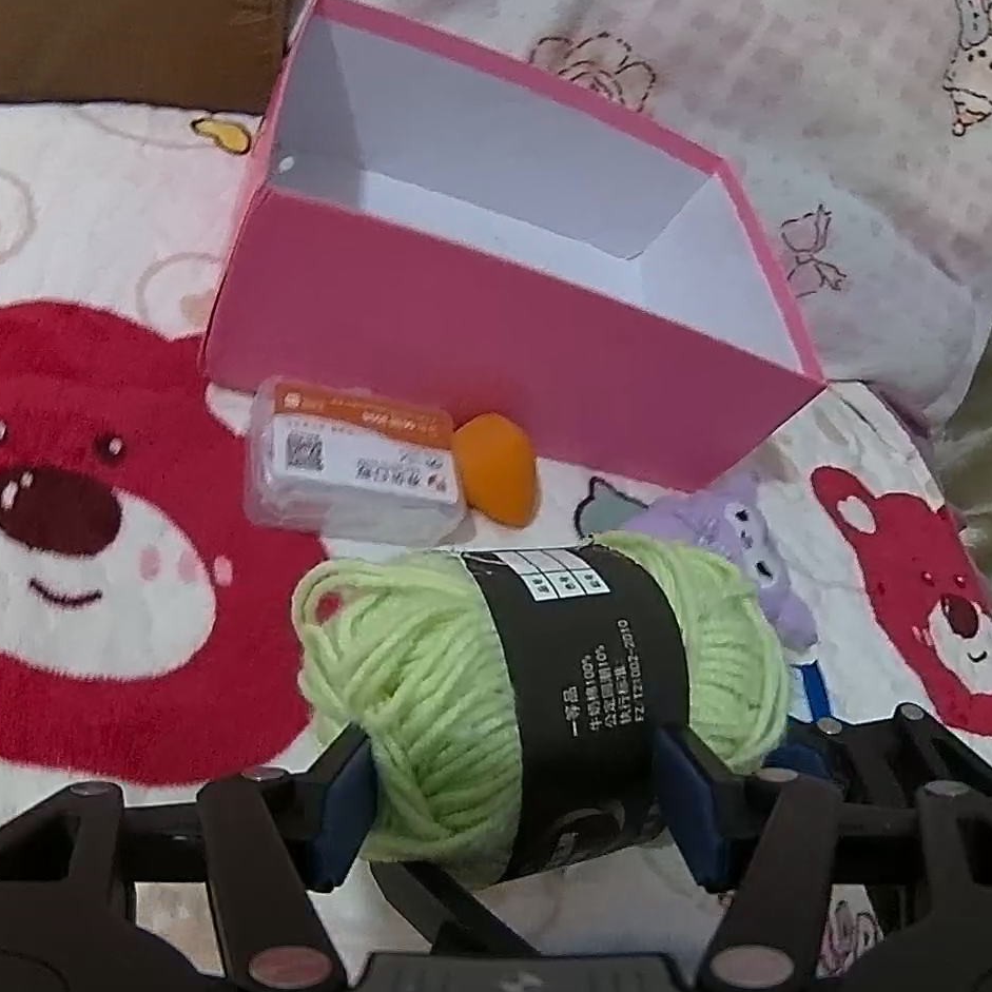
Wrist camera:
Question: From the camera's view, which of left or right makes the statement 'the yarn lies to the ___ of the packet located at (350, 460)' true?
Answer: right

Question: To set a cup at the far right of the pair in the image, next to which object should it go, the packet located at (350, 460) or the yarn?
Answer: the yarn

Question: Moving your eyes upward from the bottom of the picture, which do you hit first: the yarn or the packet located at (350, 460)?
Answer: the yarn

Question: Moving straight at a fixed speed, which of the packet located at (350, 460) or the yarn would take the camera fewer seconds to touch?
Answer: the yarn

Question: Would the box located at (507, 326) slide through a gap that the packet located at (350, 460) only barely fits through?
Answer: no

